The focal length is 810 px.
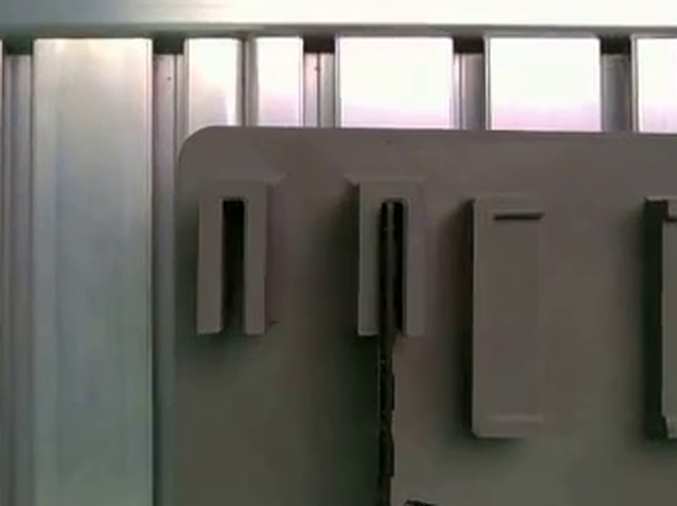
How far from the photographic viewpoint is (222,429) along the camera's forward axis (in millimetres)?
207

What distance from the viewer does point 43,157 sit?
0.680 ft

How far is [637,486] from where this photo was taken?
0.211 meters

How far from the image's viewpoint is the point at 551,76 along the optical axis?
0.212m

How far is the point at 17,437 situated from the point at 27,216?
0.058 meters

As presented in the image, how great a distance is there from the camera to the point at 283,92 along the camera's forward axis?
209 mm

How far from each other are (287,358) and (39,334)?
6.5cm

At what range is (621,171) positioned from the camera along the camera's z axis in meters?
0.208

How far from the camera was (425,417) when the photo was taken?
0.683 feet

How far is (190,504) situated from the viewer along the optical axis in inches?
8.16

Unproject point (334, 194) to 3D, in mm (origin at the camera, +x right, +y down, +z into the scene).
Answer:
(-1, -15, 205)

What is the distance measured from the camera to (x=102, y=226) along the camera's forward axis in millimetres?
208

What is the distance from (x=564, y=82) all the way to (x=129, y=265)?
0.124 m

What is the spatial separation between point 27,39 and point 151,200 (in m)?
0.054

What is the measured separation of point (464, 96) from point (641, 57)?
0.049 metres

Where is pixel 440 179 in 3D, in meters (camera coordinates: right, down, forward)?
(0.026, -0.019, 0.205)

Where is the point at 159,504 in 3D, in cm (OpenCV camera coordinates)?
(-4.6, 6.5, 21.1)

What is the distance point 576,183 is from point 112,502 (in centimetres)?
14.5
